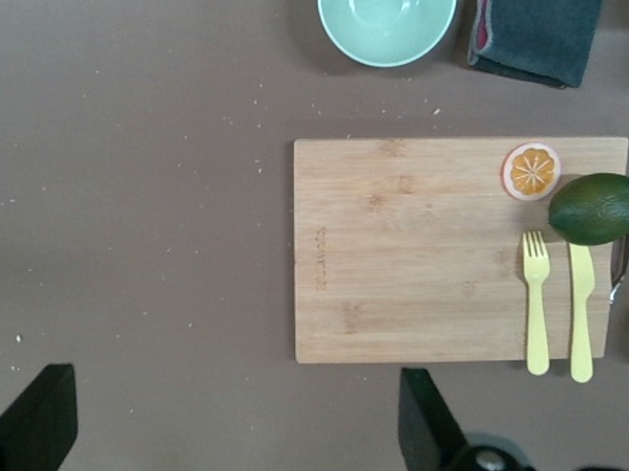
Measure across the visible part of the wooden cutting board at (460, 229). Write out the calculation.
Physical size ≈ 23.4 cm
Edges: (460, 139), (460, 359)
Size in pixels = 359 - 139 = 220 px
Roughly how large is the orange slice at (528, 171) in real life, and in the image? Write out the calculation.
Physical size ≈ 5.5 cm
Edges: (503, 171), (560, 171)
Size in pixels = 560 - 503 = 57 px
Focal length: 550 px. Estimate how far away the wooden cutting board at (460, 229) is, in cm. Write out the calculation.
Depth = focal length * physical size / size in pixels = 550 * 23.4 / 220 = 58.5 cm
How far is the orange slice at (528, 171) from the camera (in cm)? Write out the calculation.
Depth = focal length * physical size / size in pixels = 550 * 5.5 / 57 = 53.1 cm
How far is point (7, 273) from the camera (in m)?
0.578
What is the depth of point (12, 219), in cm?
56.7
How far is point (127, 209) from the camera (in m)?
0.565
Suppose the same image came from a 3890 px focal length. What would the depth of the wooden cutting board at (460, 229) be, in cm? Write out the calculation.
Depth = focal length * physical size / size in pixels = 3890 * 23.4 / 220 = 413.8 cm
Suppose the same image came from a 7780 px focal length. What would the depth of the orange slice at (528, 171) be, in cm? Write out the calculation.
Depth = focal length * physical size / size in pixels = 7780 * 5.5 / 57 = 750.7 cm
